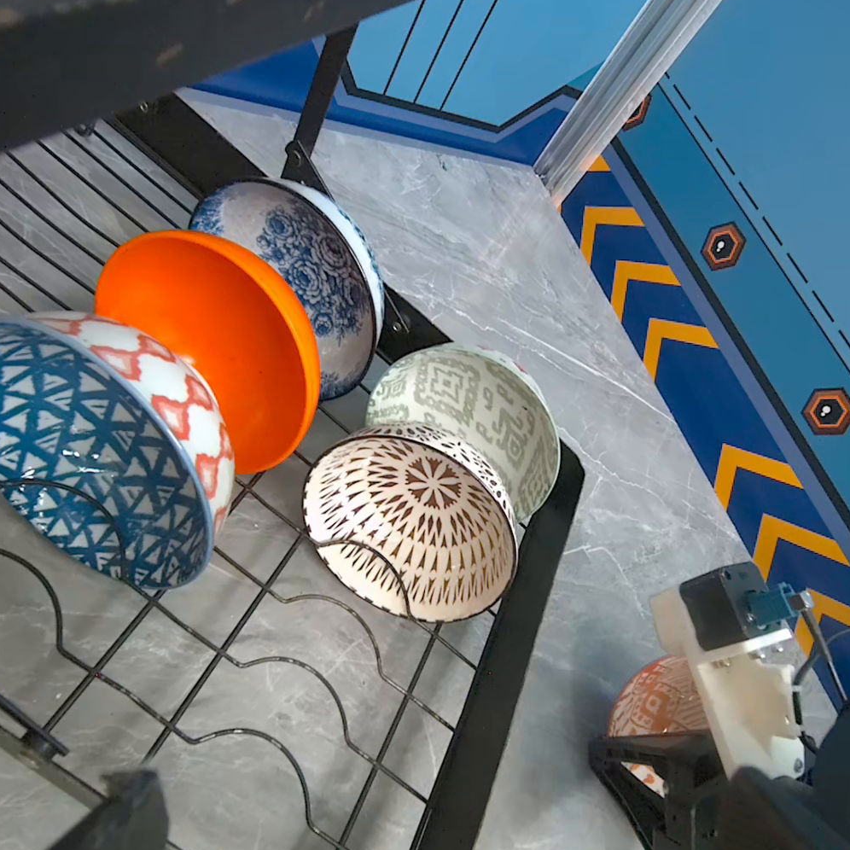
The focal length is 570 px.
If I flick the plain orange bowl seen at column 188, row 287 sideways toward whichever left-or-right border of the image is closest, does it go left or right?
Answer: Left.
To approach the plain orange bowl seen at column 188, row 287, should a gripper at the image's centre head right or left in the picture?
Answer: Left.
